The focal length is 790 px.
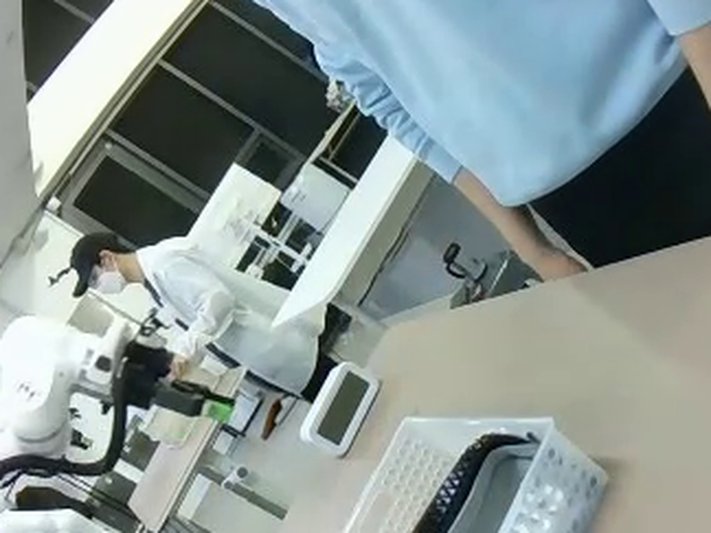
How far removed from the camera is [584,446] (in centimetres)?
62.9

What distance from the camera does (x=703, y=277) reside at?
617mm

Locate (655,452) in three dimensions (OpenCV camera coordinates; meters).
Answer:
(0.220, 0.134, 0.540)

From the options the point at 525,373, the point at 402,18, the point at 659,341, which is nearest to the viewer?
the point at 659,341

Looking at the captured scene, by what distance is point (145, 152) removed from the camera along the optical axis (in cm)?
565.0

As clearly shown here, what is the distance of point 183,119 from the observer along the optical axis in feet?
18.477

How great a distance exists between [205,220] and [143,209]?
1626 millimetres

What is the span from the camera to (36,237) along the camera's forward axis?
5688 mm

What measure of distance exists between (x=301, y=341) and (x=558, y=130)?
1.976 m

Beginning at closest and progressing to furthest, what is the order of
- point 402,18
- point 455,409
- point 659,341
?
1. point 659,341
2. point 402,18
3. point 455,409

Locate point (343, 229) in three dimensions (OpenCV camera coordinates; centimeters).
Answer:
(-3.4, -10.4, 218.5)

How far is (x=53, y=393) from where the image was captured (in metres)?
1.014

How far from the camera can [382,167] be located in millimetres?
2259

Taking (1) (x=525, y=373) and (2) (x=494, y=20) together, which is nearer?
(2) (x=494, y=20)

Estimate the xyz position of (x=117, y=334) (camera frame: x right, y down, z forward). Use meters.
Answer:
(-0.332, 0.088, 1.064)

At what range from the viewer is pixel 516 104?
0.709 meters

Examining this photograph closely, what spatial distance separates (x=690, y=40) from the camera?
58.0cm

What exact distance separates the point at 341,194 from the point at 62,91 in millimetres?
2439

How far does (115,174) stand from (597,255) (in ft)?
17.311

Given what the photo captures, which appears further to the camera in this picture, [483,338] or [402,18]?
[483,338]

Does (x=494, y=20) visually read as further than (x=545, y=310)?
No

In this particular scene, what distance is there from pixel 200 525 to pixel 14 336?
5.339 feet

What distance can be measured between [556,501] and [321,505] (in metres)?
0.614
